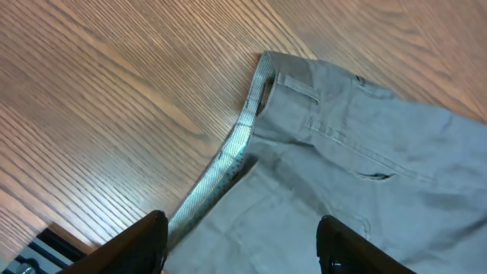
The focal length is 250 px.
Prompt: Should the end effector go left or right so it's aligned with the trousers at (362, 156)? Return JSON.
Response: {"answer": "right"}

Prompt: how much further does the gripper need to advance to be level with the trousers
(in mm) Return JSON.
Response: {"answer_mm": 200}

